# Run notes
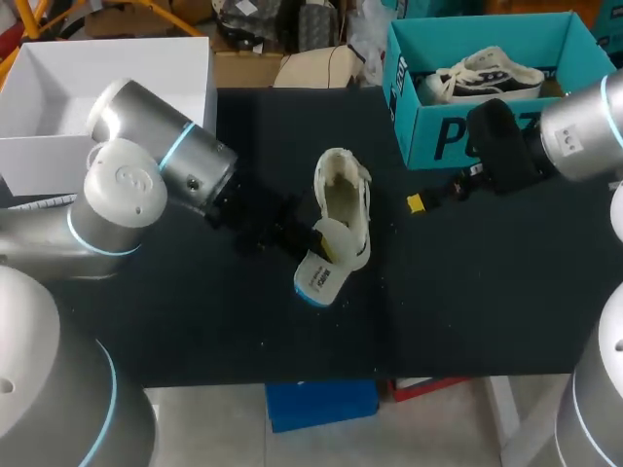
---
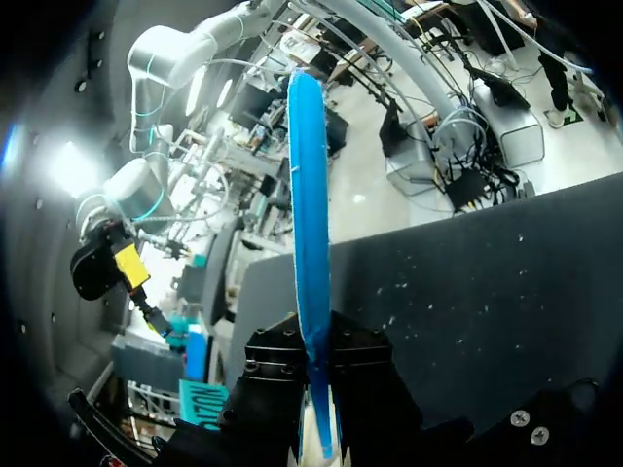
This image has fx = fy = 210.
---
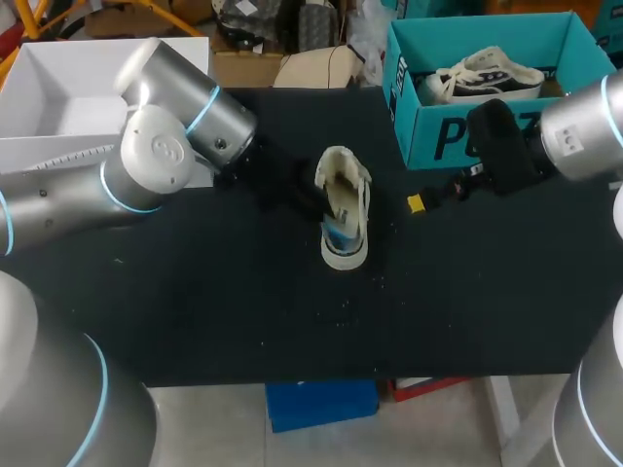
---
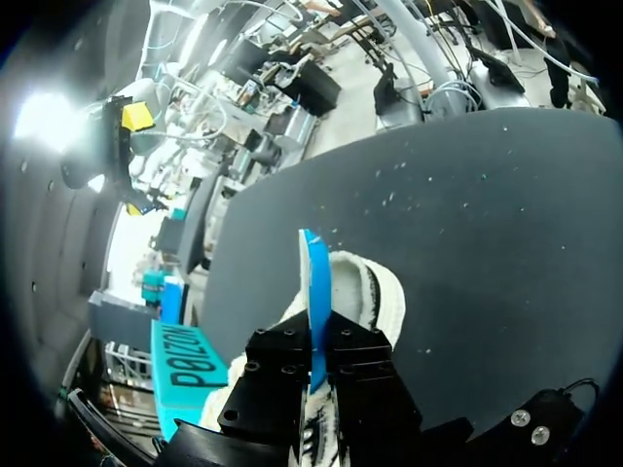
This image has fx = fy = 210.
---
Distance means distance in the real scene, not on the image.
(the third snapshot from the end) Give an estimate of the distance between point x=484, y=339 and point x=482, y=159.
0.929 meters
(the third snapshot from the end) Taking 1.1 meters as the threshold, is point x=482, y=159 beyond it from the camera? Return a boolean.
false
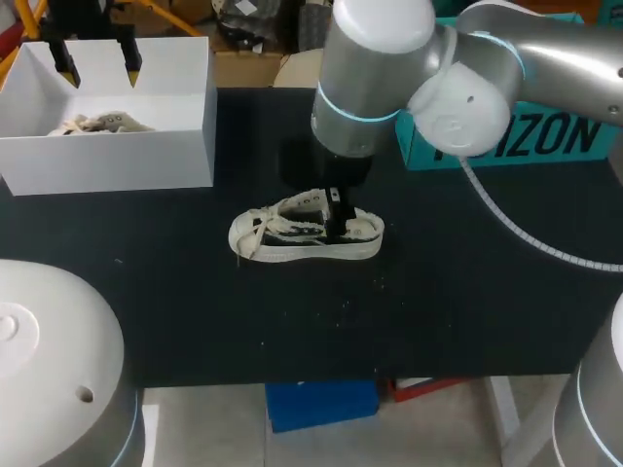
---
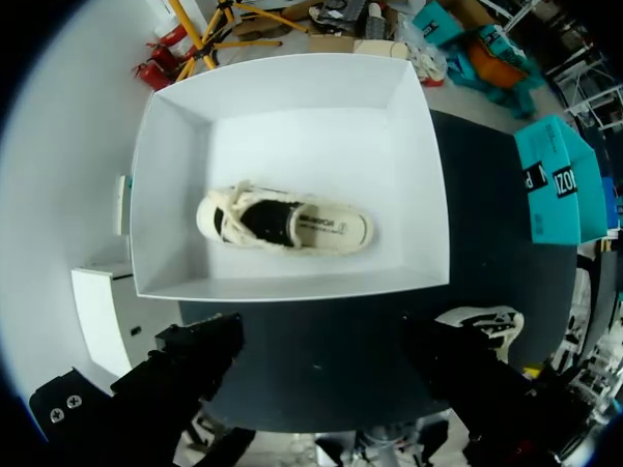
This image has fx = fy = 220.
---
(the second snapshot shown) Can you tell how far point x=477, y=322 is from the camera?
0.119 meters
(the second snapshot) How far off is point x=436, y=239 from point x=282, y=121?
2.275 meters
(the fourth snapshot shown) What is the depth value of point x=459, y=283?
0.126 meters
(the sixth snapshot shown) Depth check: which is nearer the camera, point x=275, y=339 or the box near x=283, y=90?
the box near x=283, y=90
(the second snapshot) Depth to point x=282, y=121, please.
1.963 meters
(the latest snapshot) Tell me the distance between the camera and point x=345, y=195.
0.343 meters
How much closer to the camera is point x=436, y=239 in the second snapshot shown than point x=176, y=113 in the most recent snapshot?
0.107 meters
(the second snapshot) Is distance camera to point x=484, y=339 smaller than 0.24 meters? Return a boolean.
true
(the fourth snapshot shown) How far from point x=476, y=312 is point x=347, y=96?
2.309 meters
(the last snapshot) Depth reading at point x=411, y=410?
0.327 meters
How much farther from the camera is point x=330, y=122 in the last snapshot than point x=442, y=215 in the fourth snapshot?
0.196 meters
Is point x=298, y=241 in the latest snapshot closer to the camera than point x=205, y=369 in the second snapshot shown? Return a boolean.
true
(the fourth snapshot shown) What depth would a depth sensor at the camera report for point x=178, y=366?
0.251 meters
